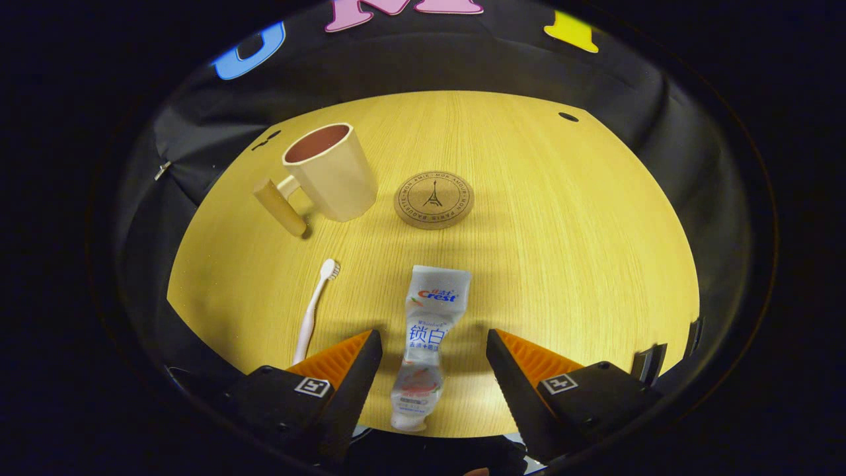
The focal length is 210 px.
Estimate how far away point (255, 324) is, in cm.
17.8
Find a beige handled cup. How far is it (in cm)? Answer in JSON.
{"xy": [324, 160], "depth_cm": 15.4}
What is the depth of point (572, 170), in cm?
24.3
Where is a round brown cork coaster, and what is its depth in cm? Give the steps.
Position in the image: (433, 199)
Edge pixels: (394, 200), (473, 200)
Span in pixels = 473 - 394 = 79 px
Actual span ≈ 9.0 cm
Distance from the camera = focal length * actual span / span in pixels = 210 * 9.0 / 79 = 23.9 cm
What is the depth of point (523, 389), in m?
0.07
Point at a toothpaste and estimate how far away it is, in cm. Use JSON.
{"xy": [436, 299], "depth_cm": 15.3}
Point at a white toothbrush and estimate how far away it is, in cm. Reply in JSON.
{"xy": [330, 268], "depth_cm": 19.2}
